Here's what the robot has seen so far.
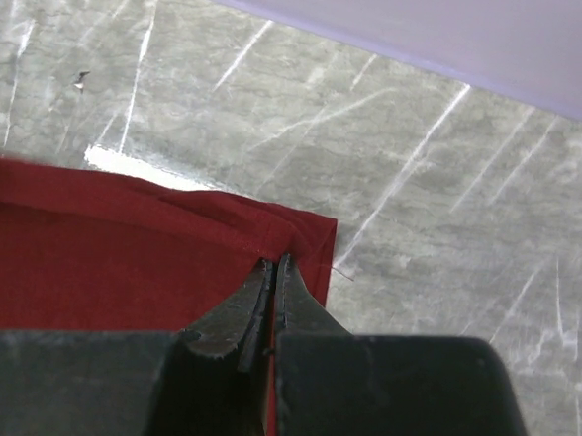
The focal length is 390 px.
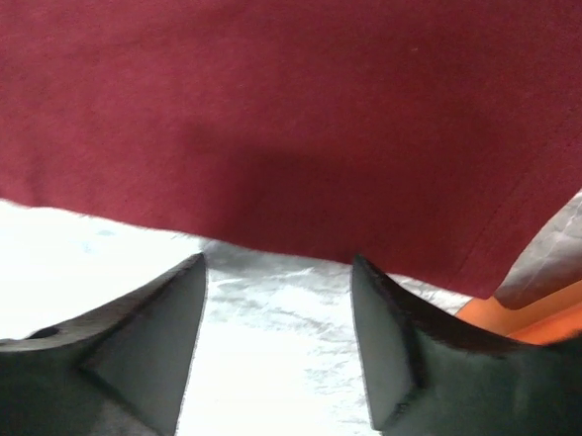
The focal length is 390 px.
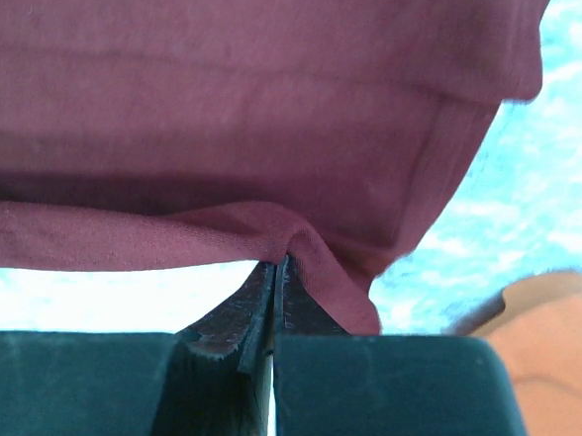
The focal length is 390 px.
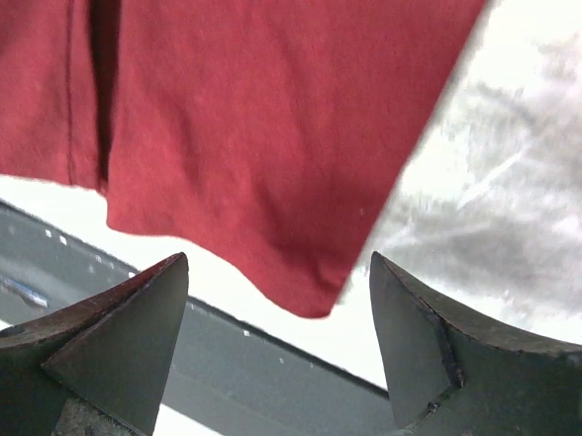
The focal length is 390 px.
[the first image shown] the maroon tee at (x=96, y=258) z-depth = 11 in
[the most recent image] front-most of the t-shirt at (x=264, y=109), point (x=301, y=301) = the t-shirt at (x=264, y=109)
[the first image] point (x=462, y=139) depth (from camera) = 10 in
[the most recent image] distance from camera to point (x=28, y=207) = 10 in
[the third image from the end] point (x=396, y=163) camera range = 5 in
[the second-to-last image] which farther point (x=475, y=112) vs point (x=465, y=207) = point (x=465, y=207)
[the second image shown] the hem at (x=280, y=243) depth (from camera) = 6 in
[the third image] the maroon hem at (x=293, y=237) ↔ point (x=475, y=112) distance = 4 in
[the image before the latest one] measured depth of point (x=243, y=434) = 3 in
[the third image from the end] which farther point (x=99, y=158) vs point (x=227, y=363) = point (x=227, y=363)
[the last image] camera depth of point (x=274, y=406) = 10 in
